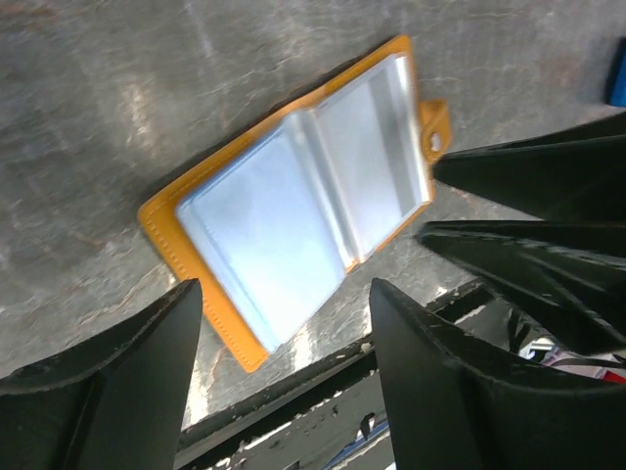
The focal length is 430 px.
lens-to-spot at (340, 95) distance (inches)	7.6
the spot at (98, 356) camera distance (inches)	3.1
the spot at (117, 237) depth value (inches)	6.3
point-to-point distance the spot at (607, 269)–the spot at (439, 370) (inches)	3.7
more distant of the spot at (538, 285) / the spot at (607, 269)	spot at (538, 285)
the spot at (423, 354) distance from lens (inches)	3.7
the spot at (439, 370) distance from lens (inches)	3.3
line length the spot at (117, 237) to the spot at (98, 356) (inches)	3.6
